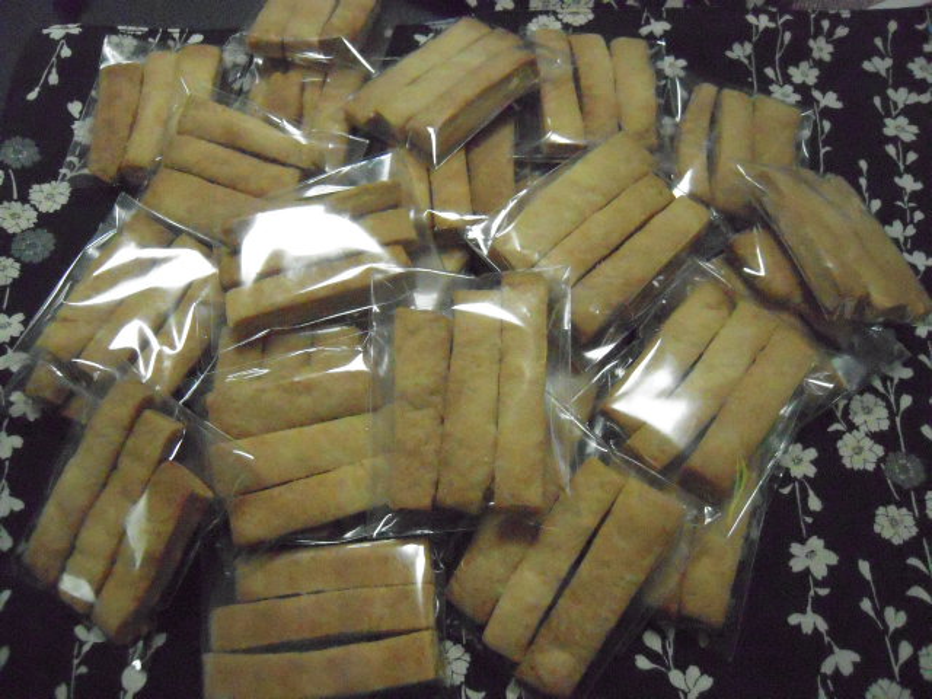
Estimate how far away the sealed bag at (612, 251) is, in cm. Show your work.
Edge pixels: (502, 269), (637, 141)
Actual span ≈ 11.3 cm
Apparent span = sqrt((637 - 502)^2 + (269 - 141)^2) = 186 px
Focal length ≈ 750 px
Depth = focal length * actual span / apparent span = 750 * 11.3 / 186 = 45.6 cm
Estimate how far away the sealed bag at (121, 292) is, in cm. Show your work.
Edge pixels: (194, 235), (69, 412)
Actual span ≈ 13.3 cm
Apparent span = sqrt((194 - 69)^2 + (412 - 235)^2) = 217 px
Depth = focal length * actual span / apparent span = 750 * 13.3 / 217 = 46.0 cm
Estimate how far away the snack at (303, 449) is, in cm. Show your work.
Edge pixels: (292, 332), (292, 534)
Actual span ≈ 11.1 cm
Apparent span = 534 - 332 = 202 px
Depth = focal length * actual span / apparent span = 750 * 11.1 / 202 = 41.2 cm
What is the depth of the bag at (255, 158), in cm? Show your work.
Edge pixels: (177, 111), (338, 166)
Actual span ≈ 11.3 cm
Apparent span = sqrt((338 - 177)^2 + (166 - 111)^2) = 170 px
Depth = focal length * actual span / apparent span = 750 * 11.3 / 170 = 49.9 cm
